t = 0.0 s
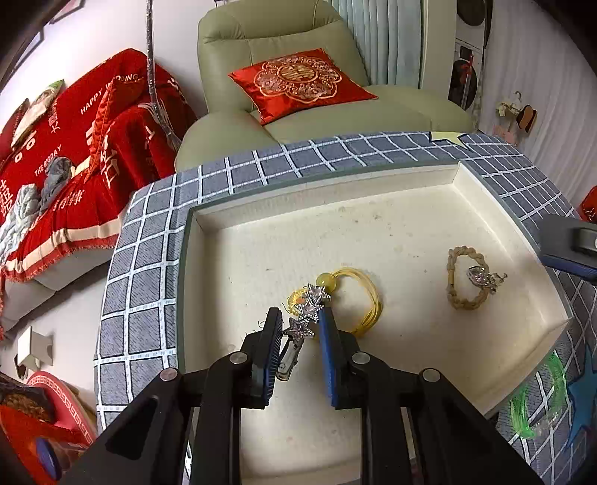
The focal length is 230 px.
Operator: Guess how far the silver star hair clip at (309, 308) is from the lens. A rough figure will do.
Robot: 133mm.
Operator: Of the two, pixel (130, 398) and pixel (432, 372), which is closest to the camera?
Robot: Pixel (432, 372).
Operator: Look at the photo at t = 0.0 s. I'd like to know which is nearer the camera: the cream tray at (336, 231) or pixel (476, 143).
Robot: The cream tray at (336, 231).
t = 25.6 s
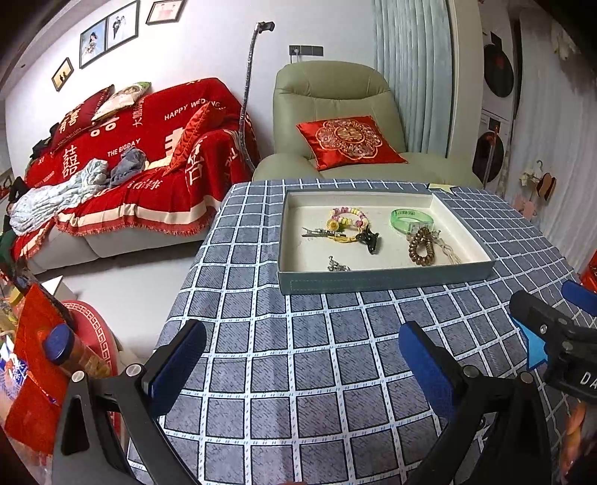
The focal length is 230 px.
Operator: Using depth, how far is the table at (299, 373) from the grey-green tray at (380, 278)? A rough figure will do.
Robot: 131mm.
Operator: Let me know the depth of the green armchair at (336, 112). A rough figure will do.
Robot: 1096mm.
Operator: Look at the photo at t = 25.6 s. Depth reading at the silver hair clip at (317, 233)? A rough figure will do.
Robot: 339mm.
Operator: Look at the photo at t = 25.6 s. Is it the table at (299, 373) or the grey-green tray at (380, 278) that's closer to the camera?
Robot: The table.
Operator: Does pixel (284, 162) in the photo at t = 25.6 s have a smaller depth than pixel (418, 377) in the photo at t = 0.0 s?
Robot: No.
